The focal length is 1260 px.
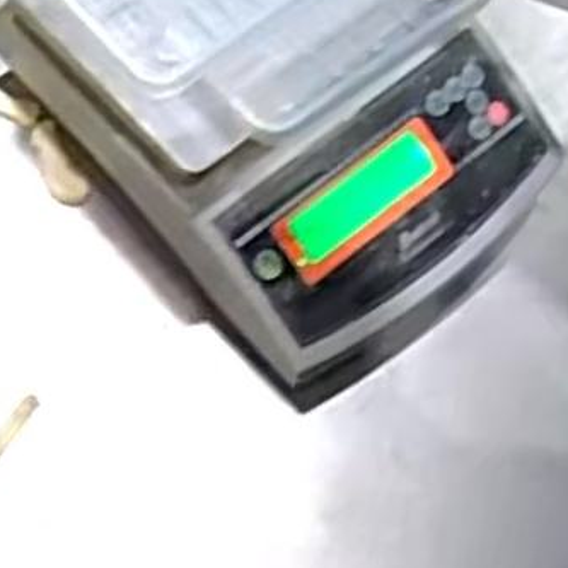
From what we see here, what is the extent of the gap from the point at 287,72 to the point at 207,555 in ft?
0.749

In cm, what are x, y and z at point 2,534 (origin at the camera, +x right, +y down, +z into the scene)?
(-13.2, 11.7, 58.2)

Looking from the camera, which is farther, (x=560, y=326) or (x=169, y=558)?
(x=560, y=326)

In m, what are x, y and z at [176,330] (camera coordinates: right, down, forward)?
(-0.055, 0.023, 0.637)

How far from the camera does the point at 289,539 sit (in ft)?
1.961

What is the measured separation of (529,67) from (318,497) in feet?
0.903

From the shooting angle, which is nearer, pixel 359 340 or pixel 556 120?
pixel 359 340

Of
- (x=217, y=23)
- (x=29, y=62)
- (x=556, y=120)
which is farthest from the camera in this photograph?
(x=556, y=120)

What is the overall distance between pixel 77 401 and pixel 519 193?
24.3 centimetres

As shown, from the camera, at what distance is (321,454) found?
0.613m

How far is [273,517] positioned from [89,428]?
3.90 inches

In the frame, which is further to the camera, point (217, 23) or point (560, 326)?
point (560, 326)

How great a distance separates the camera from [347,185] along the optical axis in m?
0.607

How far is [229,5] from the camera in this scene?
0.571 metres

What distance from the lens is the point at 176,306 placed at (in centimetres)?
63.9

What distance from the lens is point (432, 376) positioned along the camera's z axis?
2.071 feet

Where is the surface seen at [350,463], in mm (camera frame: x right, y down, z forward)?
(32, 87, 613)

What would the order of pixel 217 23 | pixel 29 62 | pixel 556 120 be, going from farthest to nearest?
pixel 556 120 → pixel 29 62 → pixel 217 23

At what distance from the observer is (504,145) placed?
0.640 m

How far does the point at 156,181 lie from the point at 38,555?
0.601 ft

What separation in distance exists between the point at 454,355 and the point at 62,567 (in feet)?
0.715

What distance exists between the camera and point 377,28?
0.604 m

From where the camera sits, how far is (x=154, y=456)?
608 mm
